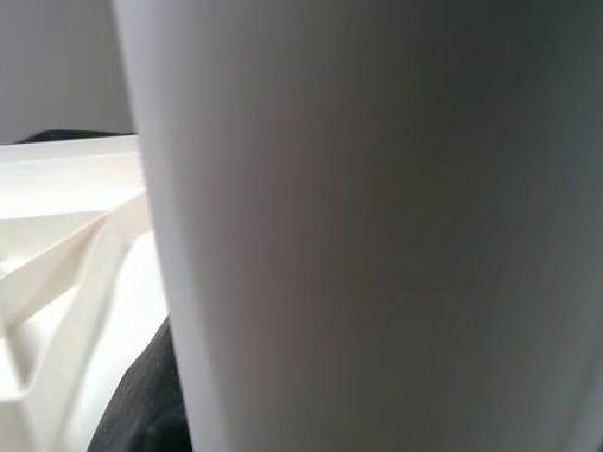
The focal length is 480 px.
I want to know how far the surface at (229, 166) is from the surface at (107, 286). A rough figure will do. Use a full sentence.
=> Going straight from the surface at (229, 166) to the surface at (107, 286) covers 27 centimetres.
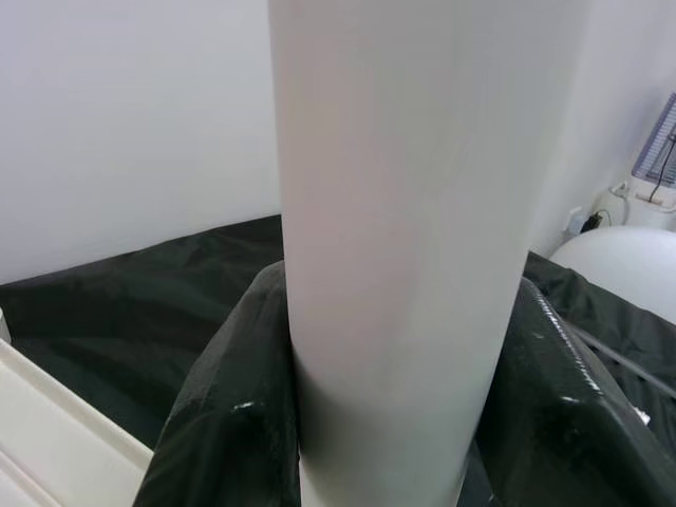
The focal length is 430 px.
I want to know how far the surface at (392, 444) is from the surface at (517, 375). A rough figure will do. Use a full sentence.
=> Going straight from the surface at (392, 444) to the surface at (517, 375) covers 2 centimetres.
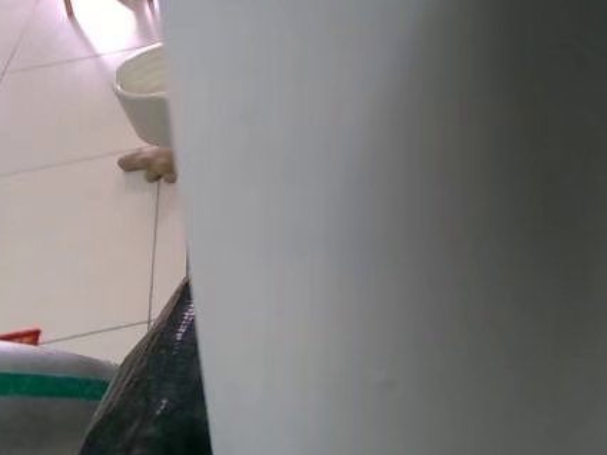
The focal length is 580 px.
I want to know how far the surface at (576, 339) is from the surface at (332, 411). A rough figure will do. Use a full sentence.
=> Going straight from the surface at (576, 339) to the surface at (332, 411) covers 3 centimetres.
